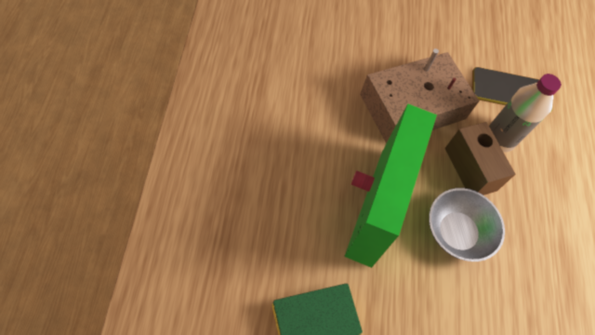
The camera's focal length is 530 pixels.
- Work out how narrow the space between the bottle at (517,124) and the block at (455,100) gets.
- around 3.7 centimetres
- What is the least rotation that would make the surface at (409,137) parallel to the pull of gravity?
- around 90 degrees
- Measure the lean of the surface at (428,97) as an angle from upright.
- around 90 degrees
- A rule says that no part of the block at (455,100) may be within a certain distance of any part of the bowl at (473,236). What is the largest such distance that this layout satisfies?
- around 11.6 centimetres
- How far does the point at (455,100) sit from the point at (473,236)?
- around 22.1 centimetres
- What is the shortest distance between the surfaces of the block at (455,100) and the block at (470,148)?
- around 3.8 centimetres
